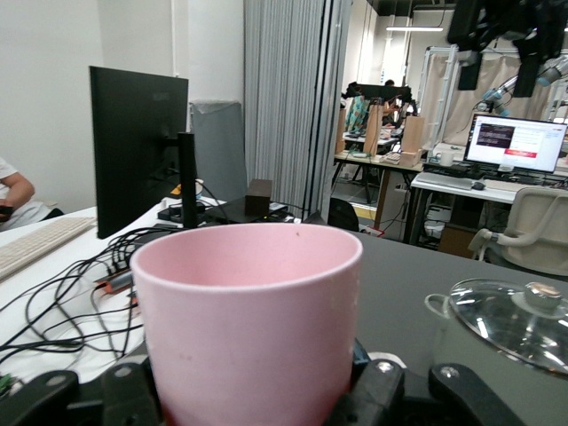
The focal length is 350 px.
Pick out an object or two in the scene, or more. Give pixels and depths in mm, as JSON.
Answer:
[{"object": "pink cup", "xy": [253, 319], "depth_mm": 82}]

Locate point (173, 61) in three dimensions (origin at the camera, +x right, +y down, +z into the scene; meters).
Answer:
(-0.676, -0.926, 2.039)

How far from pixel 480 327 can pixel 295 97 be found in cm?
207.6

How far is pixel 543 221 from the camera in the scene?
1.61m

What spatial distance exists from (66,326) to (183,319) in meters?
0.70

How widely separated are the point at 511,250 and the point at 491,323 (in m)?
1.49

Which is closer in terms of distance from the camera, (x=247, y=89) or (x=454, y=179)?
(x=454, y=179)

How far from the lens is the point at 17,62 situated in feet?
6.20

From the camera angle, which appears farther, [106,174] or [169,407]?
[106,174]

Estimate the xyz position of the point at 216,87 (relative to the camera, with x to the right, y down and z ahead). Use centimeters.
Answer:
(-46.2, -85.7, 227.0)

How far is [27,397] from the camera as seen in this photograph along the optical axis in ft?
0.32

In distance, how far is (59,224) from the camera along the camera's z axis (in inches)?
40.97

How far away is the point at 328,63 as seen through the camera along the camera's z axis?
3.632ft

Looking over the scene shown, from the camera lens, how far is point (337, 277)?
90 mm

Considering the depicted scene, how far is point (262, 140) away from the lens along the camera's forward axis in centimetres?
252.3

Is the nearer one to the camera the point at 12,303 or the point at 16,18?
the point at 12,303

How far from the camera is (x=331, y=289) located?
0.293 feet

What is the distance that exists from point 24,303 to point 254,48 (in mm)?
2158
